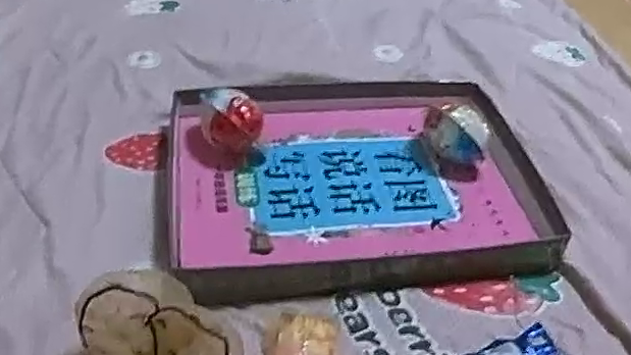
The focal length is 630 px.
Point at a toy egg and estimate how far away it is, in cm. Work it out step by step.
Location: (233, 123)
Edges: (232, 89), (232, 154)
Size in pixels = 154 - 89 = 65 px
True size ~ 5.6 cm
Distance = focal length * true size / size in pixels = 630 * 5.6 / 65 = 54.3 cm
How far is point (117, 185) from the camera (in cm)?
52.8
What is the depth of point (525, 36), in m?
0.75
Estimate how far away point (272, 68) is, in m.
0.66
